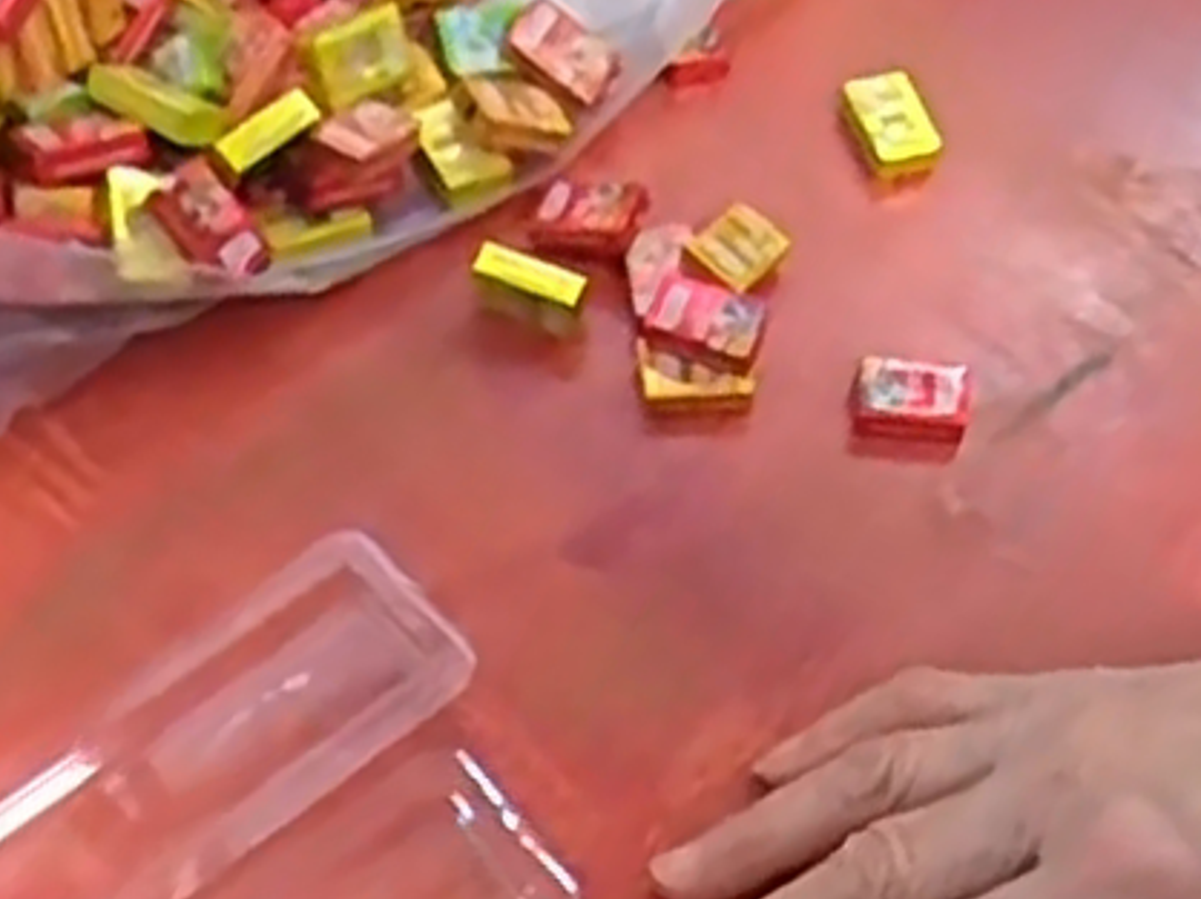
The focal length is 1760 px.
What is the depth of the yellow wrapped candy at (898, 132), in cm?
43.0
